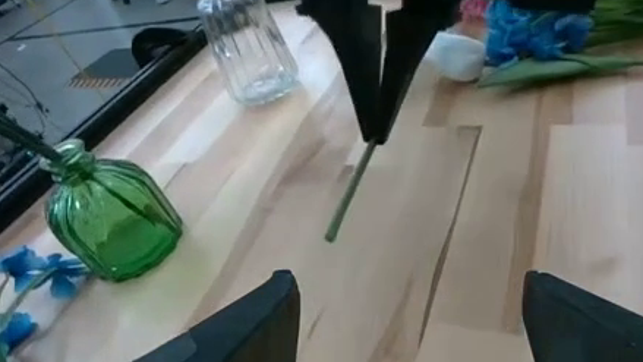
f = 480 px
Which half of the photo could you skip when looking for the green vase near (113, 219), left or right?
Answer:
right
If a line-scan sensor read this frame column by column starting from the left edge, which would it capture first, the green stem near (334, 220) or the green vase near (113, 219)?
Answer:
the green vase
